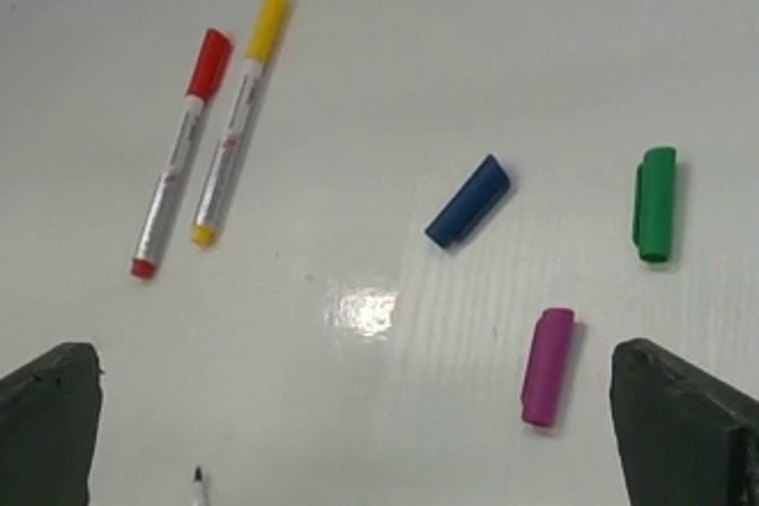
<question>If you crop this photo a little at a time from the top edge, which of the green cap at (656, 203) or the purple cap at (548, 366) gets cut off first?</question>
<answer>the green cap</answer>
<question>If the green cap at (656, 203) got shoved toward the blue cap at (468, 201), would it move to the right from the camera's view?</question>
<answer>no</answer>
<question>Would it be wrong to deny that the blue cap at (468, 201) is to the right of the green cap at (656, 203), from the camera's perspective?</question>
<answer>no</answer>
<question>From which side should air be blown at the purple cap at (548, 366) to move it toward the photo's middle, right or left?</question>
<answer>right</answer>
